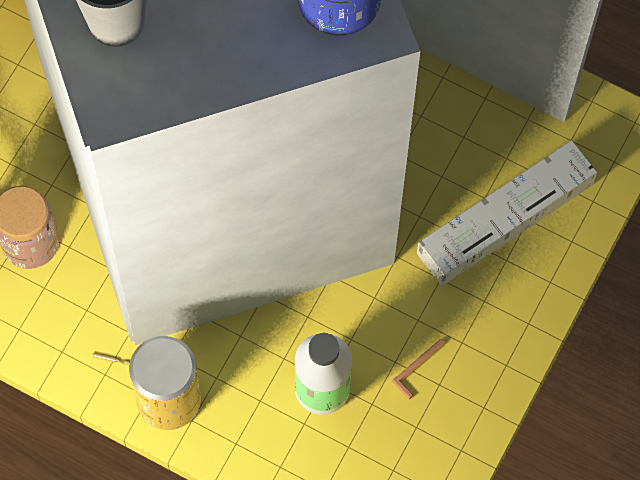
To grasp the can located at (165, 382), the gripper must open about 6 centimeters.
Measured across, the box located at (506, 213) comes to 5 centimeters.
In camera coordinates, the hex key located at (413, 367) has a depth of 236 centimeters.
